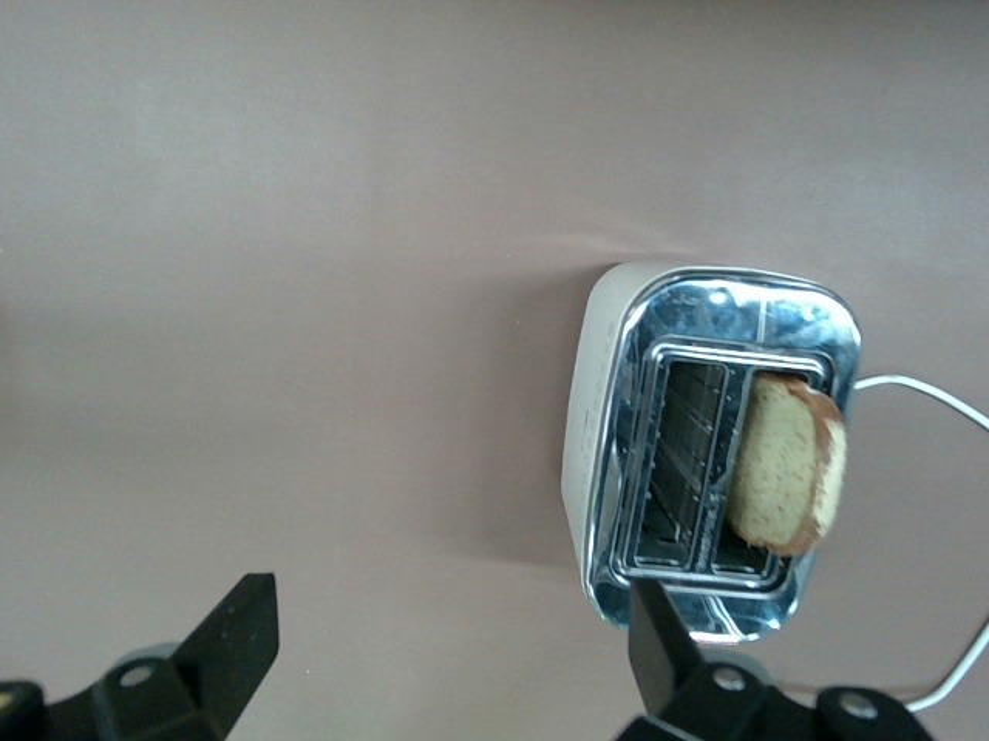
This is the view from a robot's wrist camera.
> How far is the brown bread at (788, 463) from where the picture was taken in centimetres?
Estimated at 35.0 centimeters.
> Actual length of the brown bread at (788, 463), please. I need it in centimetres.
About 10.3 centimeters.
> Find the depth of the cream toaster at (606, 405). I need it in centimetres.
Somewhere near 37.8 centimeters.
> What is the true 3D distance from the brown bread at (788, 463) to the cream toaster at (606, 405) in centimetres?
It's about 11.1 centimeters.
